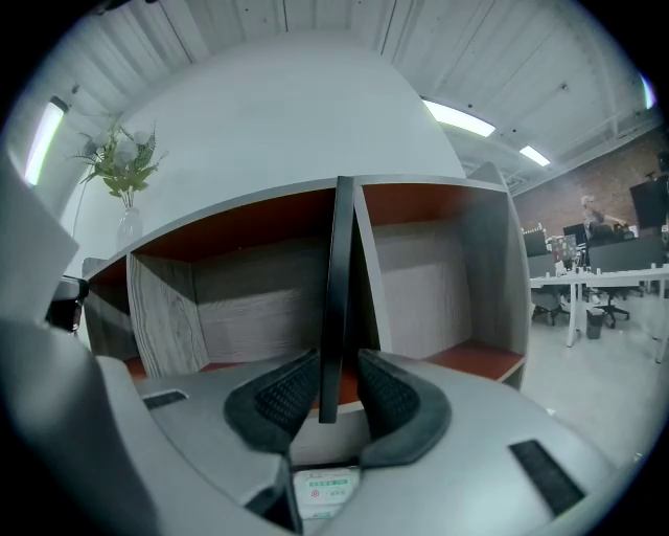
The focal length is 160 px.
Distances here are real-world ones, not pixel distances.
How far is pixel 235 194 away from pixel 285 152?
0.439ft

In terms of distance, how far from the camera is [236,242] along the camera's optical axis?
21.7 cm

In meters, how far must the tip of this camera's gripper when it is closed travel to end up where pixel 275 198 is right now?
0.130

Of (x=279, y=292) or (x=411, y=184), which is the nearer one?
(x=411, y=184)

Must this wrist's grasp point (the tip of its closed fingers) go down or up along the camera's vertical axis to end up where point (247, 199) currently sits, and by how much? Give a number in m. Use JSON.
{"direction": "up", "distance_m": 0.118}

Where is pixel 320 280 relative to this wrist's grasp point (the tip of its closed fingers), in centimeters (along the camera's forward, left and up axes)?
(15.7, 2.0, 3.4)

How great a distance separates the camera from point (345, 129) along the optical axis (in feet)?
0.953

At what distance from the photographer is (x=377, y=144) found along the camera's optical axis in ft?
0.956

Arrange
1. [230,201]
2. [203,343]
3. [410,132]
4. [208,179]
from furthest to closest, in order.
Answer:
[410,132] > [208,179] > [203,343] > [230,201]

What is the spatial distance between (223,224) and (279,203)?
73 millimetres

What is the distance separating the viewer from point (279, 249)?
0.858 feet

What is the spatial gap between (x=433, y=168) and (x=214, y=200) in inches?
19.00

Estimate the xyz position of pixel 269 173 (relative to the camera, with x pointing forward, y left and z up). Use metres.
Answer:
(0.270, 0.133, 0.189)

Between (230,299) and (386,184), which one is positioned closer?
(386,184)

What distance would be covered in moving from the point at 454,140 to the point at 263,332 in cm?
73.5

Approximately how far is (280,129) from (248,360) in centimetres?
49.1

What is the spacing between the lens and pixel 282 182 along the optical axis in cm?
27.0

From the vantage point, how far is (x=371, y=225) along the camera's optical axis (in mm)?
268

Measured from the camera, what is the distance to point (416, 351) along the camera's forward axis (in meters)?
0.262

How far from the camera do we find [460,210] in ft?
0.766

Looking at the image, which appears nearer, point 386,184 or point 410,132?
point 386,184

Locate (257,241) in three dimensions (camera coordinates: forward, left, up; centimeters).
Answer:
(23.5, 12.6, 4.4)

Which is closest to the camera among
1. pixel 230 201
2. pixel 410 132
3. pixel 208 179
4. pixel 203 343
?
pixel 230 201

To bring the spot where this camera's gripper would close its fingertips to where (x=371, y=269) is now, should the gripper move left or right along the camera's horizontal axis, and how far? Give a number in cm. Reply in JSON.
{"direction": "right", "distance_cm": 3.7}

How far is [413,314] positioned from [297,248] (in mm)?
239

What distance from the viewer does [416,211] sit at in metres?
0.225

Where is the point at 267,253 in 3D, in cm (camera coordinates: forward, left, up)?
(26.0, 12.0, 2.6)
